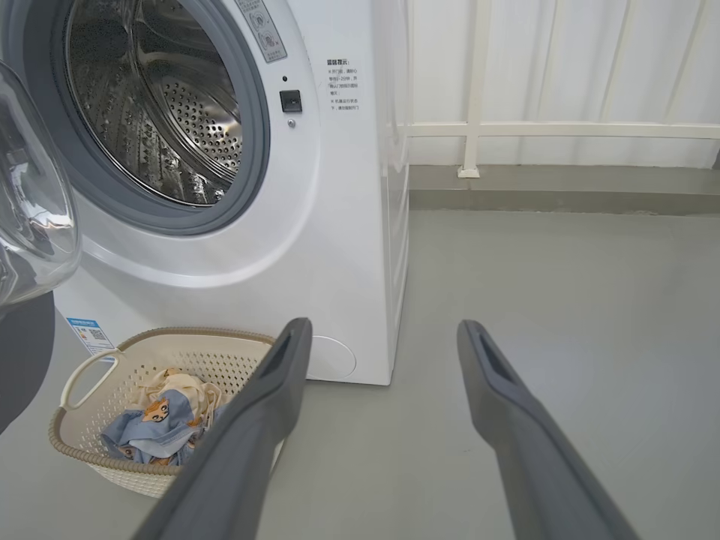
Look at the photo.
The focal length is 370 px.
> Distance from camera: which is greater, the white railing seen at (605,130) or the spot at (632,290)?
white railing seen at (605,130)
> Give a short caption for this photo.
Open washing machine beside a laundry basket
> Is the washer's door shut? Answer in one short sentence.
No, the door is open.
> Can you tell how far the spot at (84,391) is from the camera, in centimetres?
52.4
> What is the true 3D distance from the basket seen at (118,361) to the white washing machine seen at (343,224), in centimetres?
40.6
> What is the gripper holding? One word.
Nothing
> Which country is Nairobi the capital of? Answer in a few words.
Kenya, in East Africa
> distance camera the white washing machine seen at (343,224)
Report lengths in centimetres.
44.5
